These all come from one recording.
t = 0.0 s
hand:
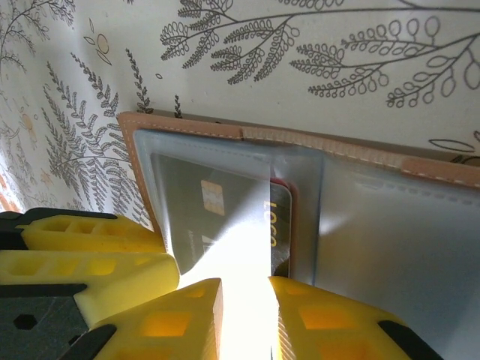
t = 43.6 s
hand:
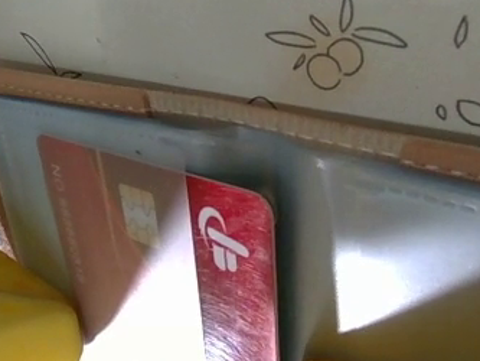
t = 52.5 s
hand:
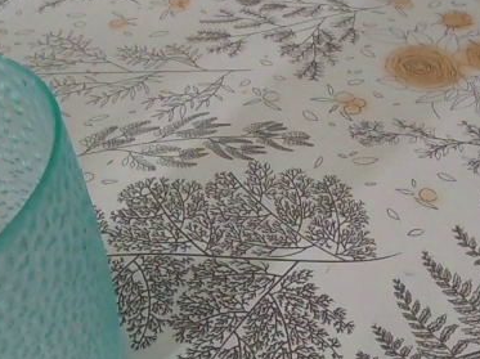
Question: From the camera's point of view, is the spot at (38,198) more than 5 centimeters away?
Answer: Yes

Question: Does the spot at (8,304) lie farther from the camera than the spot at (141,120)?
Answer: No

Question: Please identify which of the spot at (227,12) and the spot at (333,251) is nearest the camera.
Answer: The spot at (333,251)

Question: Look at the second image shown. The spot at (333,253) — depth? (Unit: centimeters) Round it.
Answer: 8 centimeters

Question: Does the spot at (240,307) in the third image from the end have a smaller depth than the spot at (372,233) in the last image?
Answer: Yes

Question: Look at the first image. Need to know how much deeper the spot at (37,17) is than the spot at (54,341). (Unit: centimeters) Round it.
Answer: 5 centimeters

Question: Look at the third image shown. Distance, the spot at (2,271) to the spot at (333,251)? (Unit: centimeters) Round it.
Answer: 13 centimeters

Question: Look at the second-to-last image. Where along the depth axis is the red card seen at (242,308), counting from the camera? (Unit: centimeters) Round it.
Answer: 9 centimeters

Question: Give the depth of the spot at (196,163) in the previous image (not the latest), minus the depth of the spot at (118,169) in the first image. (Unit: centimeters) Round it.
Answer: -6 centimeters

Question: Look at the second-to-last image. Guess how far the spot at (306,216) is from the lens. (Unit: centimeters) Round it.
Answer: 8 centimeters

